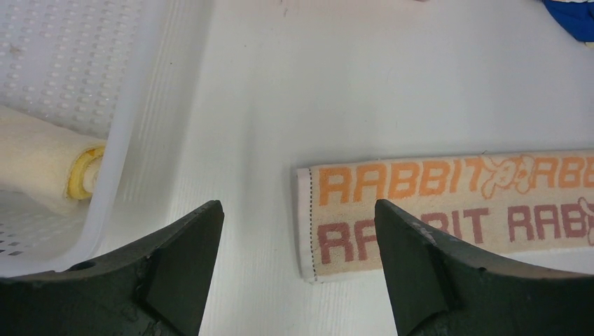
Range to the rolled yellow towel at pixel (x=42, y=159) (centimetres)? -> 22.2
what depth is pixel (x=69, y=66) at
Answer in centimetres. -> 29.1
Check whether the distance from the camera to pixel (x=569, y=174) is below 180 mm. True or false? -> false
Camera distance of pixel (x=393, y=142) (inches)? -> 13.6
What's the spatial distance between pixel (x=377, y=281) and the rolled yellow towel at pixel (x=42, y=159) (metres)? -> 0.326
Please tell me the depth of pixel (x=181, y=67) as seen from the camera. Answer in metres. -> 0.315
